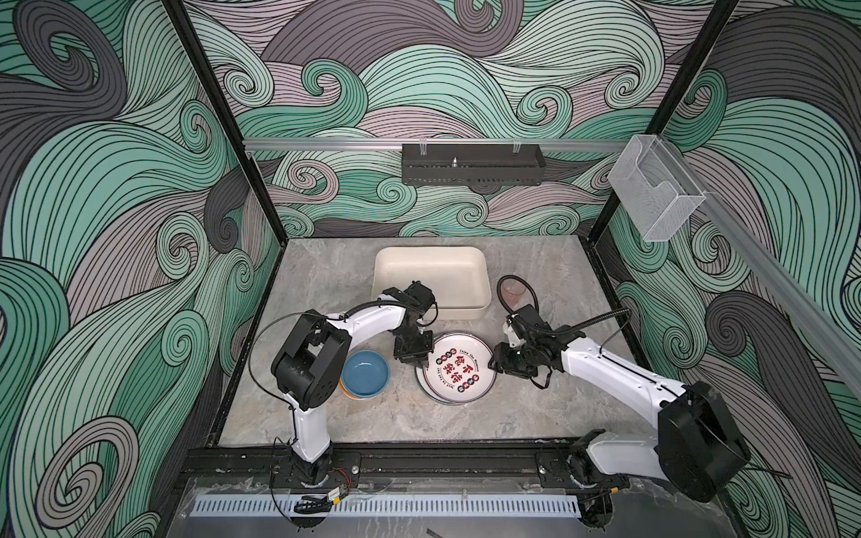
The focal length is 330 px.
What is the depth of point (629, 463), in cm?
54.9
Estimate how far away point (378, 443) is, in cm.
81.5
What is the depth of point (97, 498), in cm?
56.0
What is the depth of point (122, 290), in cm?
61.3
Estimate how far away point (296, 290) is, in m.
1.092
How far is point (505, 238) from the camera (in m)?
1.276
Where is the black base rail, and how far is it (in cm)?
(211, 464), 76.2 cm
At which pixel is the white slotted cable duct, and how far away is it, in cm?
(452, 505), 71.0 cm
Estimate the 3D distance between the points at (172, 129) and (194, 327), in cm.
46.9
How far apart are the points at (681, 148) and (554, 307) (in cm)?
55.1
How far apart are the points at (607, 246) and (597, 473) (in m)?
0.824
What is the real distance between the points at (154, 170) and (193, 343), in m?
0.407
